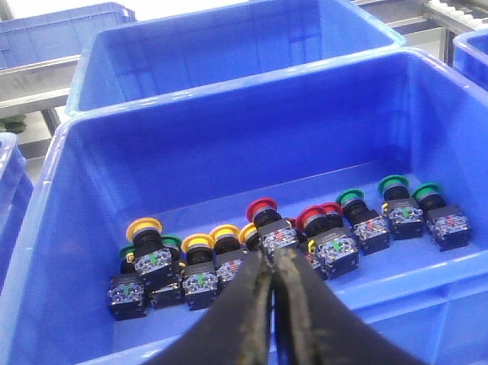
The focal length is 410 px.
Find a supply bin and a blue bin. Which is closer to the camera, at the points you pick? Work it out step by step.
Supply bin: at (15, 185), depth ≈ 42.4 cm
Blue bin: at (145, 59), depth ≈ 74.9 cm
Comparison: 42.4 < 74.9
Answer: supply bin
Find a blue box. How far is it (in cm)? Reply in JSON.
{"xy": [32, 40], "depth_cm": 132.6}
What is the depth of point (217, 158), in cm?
52.7
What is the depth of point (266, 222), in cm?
45.3
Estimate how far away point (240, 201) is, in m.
0.560
